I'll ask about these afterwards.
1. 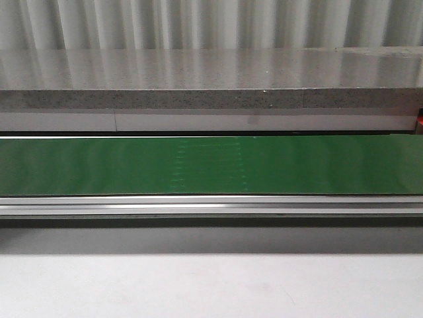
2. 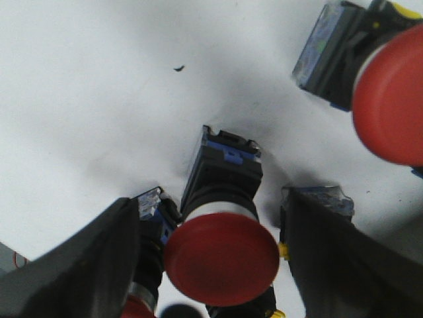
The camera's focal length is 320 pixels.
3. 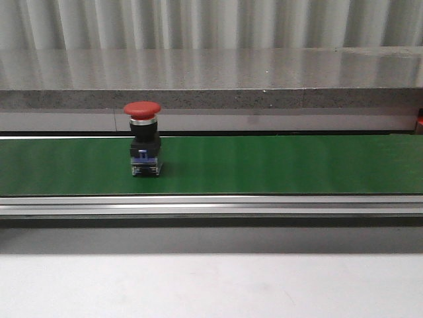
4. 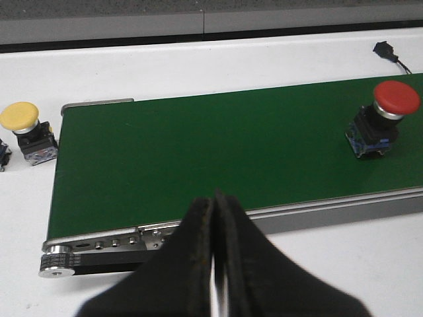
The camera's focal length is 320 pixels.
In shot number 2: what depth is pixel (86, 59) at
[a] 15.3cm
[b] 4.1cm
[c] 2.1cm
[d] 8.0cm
a

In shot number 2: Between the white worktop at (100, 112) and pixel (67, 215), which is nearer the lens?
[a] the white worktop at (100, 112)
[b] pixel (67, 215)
a

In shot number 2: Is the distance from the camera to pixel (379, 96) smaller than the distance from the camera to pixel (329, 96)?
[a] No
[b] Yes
b

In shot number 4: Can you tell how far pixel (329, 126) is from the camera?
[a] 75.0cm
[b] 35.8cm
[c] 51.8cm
b

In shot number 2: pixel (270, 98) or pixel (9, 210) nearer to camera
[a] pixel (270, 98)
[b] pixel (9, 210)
a

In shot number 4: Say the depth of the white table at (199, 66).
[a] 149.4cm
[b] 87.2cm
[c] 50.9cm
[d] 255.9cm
c

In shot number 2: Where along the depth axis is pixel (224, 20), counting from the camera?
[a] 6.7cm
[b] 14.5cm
b

